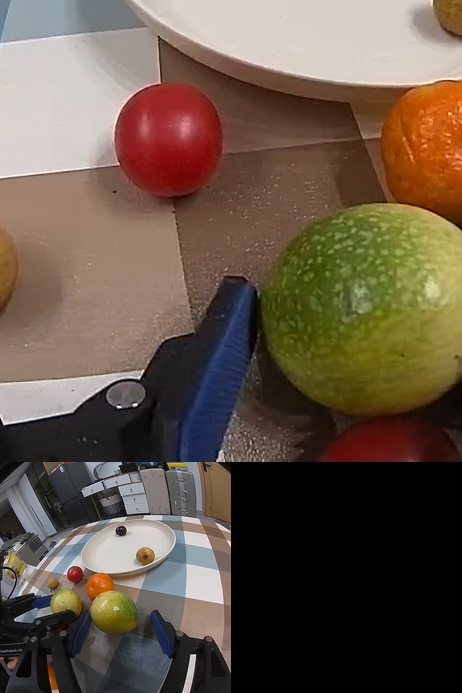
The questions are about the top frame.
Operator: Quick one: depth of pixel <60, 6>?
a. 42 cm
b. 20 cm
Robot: b
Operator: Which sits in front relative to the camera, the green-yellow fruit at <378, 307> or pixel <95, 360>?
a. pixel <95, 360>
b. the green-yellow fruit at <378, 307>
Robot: b
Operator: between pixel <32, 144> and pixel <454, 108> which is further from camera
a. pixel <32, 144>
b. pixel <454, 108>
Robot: a
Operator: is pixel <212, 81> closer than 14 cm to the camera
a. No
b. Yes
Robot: a
